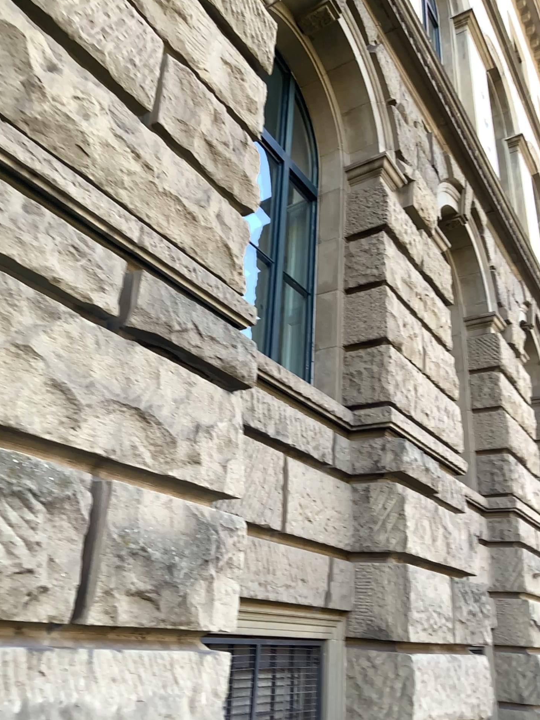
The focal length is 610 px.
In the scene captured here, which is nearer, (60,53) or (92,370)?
(92,370)

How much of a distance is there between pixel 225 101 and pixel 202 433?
1.88m

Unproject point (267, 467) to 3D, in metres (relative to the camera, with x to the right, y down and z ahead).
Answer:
(-0.01, 0.63, 3.55)

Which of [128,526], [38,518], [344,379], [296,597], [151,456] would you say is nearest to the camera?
[38,518]

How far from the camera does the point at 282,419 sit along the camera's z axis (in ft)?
12.3

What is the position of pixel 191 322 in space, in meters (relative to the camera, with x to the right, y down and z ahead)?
(-0.33, -0.16, 2.57)

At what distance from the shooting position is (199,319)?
2.69 metres

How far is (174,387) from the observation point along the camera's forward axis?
2.41 metres

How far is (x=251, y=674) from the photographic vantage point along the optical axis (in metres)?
3.47

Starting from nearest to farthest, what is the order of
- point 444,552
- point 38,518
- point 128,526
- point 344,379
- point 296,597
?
point 38,518 → point 128,526 → point 296,597 → point 344,379 → point 444,552

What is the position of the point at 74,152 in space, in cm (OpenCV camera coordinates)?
(-72, -77, 223)

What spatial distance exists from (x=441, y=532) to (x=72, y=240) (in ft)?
12.9

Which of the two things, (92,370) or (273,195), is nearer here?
(92,370)

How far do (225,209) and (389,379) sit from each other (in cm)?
209

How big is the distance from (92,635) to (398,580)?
2.33 meters

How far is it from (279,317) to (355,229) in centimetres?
109

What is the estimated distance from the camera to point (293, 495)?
12.2ft

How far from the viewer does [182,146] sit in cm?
283

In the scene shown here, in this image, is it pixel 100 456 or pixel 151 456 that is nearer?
pixel 100 456

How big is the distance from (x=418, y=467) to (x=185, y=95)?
319 cm

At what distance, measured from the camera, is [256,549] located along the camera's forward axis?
10.9 feet

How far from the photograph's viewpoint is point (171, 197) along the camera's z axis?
2681mm

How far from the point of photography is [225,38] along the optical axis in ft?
11.3
